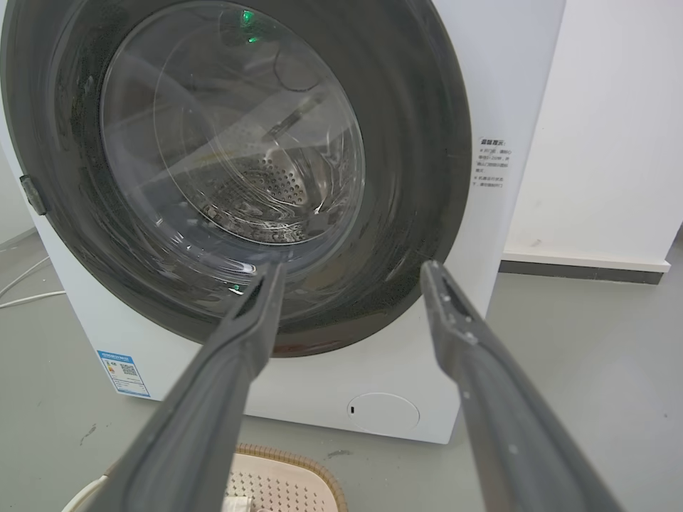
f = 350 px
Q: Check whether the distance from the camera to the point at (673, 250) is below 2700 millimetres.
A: yes
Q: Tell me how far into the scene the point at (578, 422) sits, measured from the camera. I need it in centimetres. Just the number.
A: 62.8
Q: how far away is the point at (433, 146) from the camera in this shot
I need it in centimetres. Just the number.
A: 30.6
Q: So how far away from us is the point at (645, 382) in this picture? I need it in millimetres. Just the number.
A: 700
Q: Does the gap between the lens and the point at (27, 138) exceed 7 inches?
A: yes
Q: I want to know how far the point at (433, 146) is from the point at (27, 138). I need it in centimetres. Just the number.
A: 43.5
